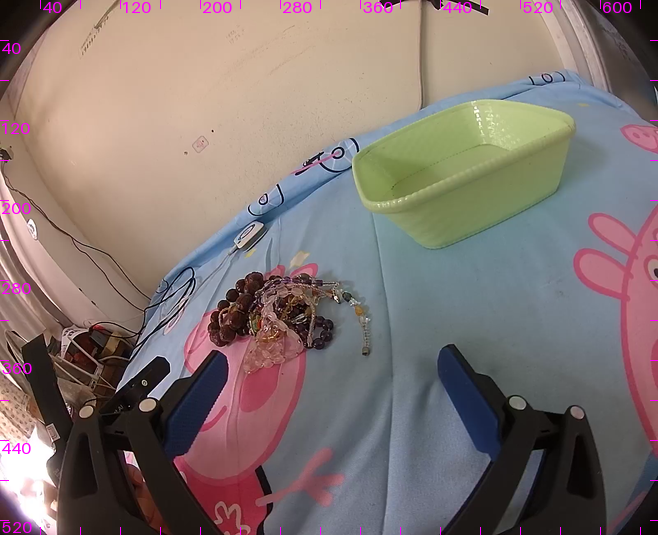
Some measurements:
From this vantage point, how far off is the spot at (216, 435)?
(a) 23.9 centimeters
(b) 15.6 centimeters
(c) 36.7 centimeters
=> (b)
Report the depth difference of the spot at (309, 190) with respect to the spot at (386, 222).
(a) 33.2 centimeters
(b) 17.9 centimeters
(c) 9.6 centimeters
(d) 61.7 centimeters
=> (b)
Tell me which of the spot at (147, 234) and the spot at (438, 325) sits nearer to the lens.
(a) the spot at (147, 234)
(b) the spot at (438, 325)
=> (b)
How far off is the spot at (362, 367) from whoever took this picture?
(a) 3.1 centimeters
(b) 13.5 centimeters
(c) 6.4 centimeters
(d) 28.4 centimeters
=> (b)
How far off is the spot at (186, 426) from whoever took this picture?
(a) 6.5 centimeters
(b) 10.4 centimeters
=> (a)
